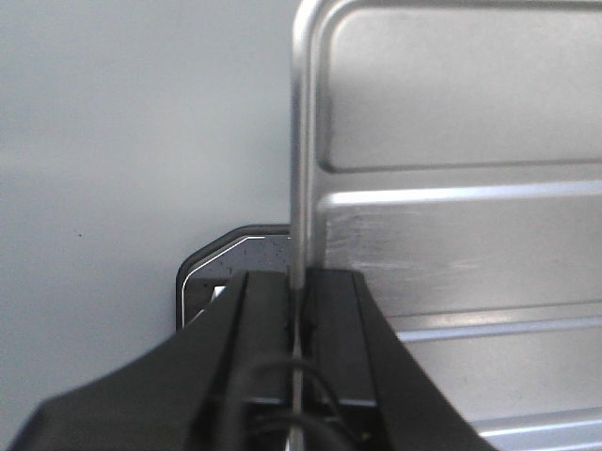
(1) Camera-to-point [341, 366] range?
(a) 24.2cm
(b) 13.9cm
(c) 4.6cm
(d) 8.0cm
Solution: (d)
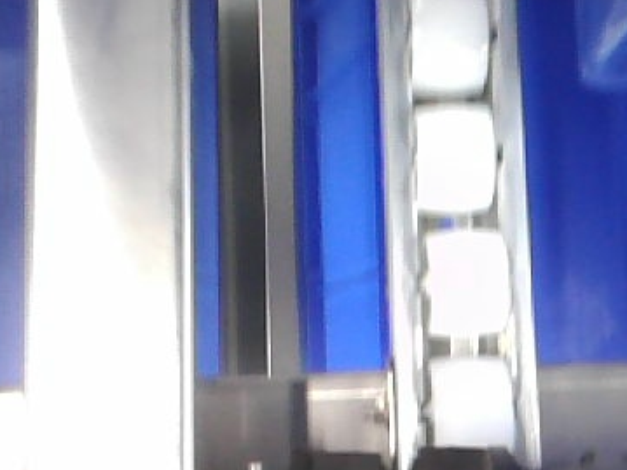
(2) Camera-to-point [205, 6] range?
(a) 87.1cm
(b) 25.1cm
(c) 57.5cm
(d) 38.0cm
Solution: (b)
